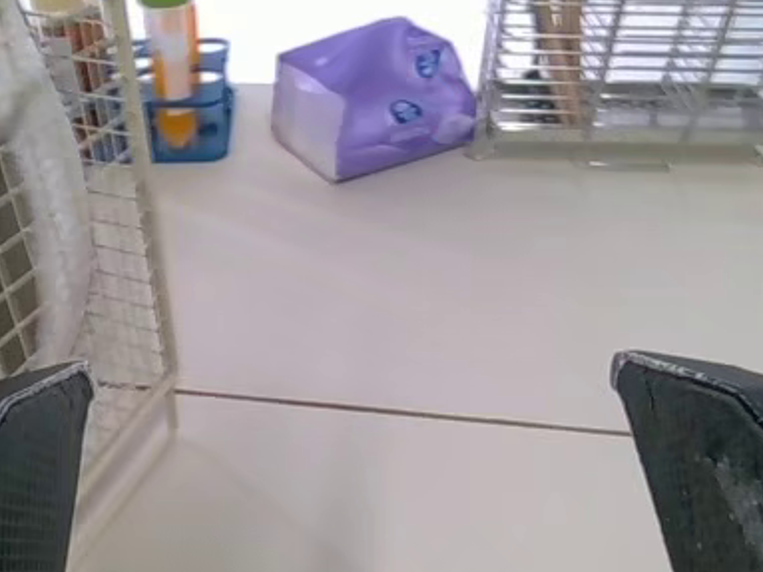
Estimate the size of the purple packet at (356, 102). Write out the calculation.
Physical span ~ 14.1 cm
Edges: (272, 128), (462, 70)
Span in the image = sqrt((462 - 272)**2 + (128 - 70)**2) = 199 px
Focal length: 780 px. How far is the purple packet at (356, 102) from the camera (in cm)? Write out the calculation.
Depth = focal length * physical span / span in the image = 780 * 14.1 / 199 = 55.3 cm
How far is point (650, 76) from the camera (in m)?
0.521
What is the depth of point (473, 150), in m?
0.559
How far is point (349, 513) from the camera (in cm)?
32.1
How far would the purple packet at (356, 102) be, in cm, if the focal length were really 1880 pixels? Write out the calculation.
Depth = focal length * physical span / span in the image = 1880 * 14.1 / 199 = 133.2 cm
